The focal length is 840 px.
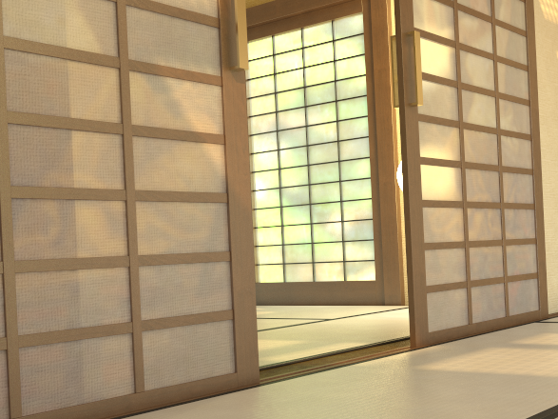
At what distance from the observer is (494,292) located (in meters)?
3.95

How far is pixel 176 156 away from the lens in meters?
2.50

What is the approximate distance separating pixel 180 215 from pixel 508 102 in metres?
2.27

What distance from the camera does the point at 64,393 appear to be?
7.09ft

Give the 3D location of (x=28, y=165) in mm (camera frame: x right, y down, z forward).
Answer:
(-612, -107, 2139)

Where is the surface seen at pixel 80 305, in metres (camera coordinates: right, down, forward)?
(-0.51, 0.25, 2.22)

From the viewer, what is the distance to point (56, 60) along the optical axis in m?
2.22

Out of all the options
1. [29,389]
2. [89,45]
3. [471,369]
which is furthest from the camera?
[471,369]

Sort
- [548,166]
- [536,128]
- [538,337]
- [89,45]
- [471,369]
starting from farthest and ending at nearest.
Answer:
1. [548,166]
2. [536,128]
3. [538,337]
4. [471,369]
5. [89,45]

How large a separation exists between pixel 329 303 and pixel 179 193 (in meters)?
3.97

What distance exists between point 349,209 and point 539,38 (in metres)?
2.03

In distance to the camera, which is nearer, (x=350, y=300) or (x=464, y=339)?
(x=464, y=339)

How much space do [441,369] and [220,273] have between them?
791 mm

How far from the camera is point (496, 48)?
411 cm

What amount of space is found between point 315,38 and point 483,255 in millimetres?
3086

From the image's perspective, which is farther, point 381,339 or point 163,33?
point 381,339

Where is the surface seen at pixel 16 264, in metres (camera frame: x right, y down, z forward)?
(-0.63, 0.13, 2.09)

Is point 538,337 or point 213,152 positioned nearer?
point 213,152

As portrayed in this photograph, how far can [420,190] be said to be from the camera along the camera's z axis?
348cm

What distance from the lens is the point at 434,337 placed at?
3492mm

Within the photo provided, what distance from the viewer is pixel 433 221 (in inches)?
140

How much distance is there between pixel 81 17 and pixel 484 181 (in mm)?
2244

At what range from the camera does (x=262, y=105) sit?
22.4 ft
